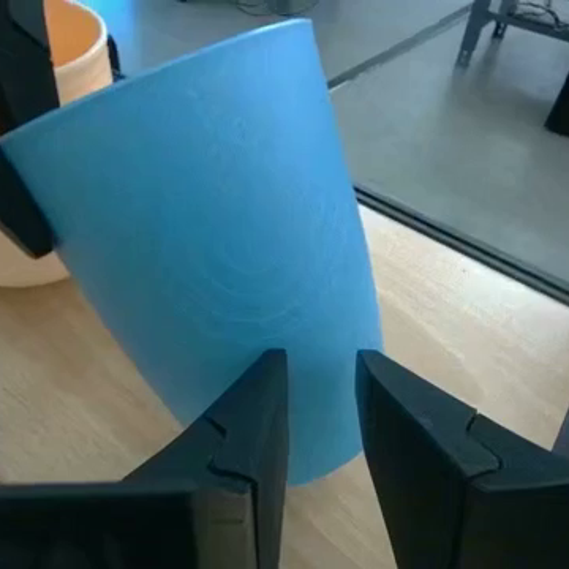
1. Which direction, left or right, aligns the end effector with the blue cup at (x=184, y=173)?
left
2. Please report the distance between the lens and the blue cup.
about 9.2 cm
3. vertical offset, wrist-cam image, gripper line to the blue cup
4.2 cm up
